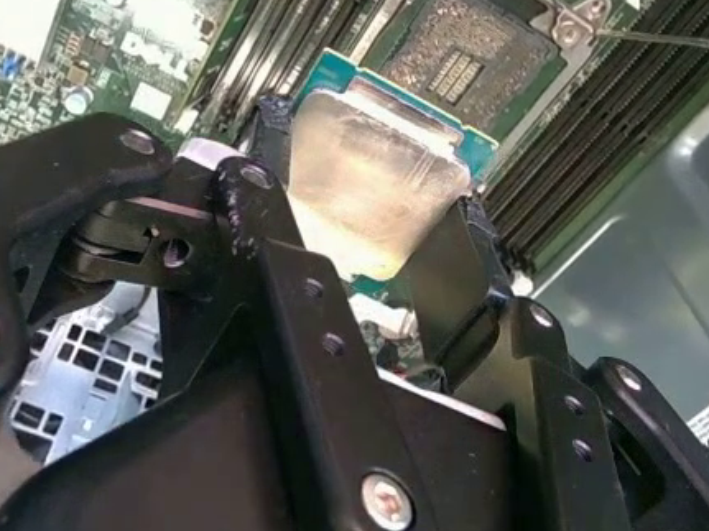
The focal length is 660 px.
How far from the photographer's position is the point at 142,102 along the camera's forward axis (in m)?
0.246

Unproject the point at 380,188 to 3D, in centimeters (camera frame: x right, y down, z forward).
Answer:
(0.6, -1.7, 14.7)

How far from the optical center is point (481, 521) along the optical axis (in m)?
0.077

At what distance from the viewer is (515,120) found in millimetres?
254

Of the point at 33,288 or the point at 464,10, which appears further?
the point at 464,10

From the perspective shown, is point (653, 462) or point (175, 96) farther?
point (175, 96)

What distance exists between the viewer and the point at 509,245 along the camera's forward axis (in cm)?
28.8

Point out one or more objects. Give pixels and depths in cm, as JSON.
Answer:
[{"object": "cpu", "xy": [364, 168], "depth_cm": 14.3}]

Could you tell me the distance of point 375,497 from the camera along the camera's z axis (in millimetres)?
63

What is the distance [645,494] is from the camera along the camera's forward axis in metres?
0.103

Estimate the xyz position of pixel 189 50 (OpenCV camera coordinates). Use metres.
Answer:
(-0.061, -0.080, 0.234)

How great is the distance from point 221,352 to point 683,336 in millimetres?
186

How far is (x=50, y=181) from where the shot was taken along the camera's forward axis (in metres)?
0.083

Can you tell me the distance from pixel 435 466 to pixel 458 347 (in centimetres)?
4.9

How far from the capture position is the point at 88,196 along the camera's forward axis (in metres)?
0.086

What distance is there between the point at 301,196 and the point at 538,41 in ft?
0.435

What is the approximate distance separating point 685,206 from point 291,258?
0.678ft

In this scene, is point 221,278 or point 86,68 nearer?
point 221,278
